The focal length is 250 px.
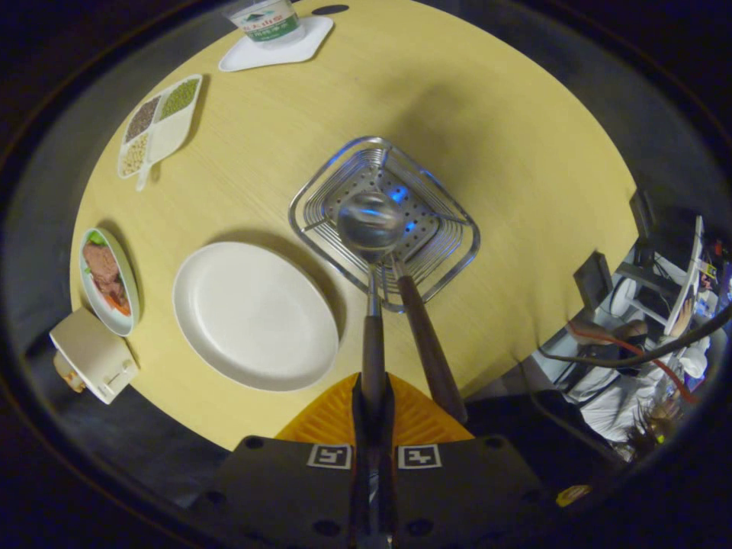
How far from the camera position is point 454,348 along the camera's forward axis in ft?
0.90

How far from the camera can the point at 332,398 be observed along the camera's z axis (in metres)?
0.10

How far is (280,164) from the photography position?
0.699ft

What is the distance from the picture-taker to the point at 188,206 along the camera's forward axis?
0.22m

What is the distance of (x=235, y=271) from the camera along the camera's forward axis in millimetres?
237

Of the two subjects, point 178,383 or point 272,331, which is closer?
point 272,331

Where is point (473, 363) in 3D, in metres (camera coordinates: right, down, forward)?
(0.138, 0.131, 0.284)

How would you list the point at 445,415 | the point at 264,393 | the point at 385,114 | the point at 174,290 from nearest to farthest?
the point at 445,415
the point at 385,114
the point at 174,290
the point at 264,393

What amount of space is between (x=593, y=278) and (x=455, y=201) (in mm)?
234

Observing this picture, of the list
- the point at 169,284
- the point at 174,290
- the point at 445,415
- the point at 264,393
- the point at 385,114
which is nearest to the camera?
the point at 445,415

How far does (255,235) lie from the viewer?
23.5cm

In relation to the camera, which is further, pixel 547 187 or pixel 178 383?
pixel 178 383

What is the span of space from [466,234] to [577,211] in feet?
0.52

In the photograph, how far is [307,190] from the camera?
22.0 centimetres

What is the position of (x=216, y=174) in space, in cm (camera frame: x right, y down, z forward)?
(-16.2, -12.5, 21.4)

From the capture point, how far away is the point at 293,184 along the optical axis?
22.0 centimetres

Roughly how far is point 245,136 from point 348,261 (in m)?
0.19

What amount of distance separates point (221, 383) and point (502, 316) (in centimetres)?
41.2

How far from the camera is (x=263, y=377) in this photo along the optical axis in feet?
0.89

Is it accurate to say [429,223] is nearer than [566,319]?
Yes

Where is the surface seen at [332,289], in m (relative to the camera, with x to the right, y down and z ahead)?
(-0.035, 0.017, 0.253)

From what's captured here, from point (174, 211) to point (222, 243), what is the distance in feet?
0.35

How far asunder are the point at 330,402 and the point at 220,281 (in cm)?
20.8
